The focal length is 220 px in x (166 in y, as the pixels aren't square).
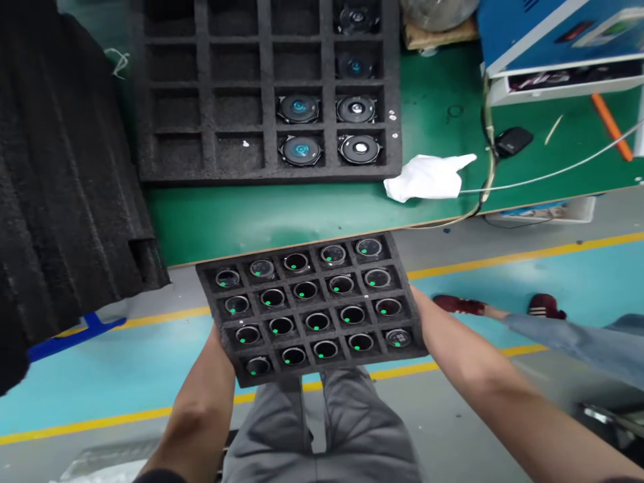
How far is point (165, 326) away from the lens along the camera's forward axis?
946 millimetres

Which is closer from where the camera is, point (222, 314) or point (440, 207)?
point (440, 207)

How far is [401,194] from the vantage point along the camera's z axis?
1.024ft

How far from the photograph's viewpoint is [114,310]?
852 mm

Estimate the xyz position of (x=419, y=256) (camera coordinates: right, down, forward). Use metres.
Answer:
(0.486, 0.102, 1.216)

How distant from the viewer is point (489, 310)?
1087 mm

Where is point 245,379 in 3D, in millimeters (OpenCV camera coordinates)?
(-145, 342, 380)

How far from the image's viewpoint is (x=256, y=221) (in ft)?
0.971

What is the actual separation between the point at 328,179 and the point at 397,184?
0.091 m

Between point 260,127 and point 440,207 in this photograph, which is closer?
point 260,127

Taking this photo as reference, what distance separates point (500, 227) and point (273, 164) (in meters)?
1.271

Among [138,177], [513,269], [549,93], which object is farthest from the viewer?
[513,269]

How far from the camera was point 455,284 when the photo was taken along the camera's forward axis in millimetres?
1264

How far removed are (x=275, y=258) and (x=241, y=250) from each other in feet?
0.299

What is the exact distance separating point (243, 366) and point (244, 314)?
131 millimetres

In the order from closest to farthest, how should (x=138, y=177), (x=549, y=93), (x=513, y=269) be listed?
(x=138, y=177) < (x=549, y=93) < (x=513, y=269)

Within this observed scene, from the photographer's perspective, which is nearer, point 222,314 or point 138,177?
point 138,177

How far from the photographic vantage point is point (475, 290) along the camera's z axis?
4.121 feet

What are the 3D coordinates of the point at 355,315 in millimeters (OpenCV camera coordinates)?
(57, 181, 413)

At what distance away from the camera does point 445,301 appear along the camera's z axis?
1.165 metres

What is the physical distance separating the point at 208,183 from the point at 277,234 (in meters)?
0.124

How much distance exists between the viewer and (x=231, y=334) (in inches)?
14.82

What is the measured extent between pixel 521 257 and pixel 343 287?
120.0cm
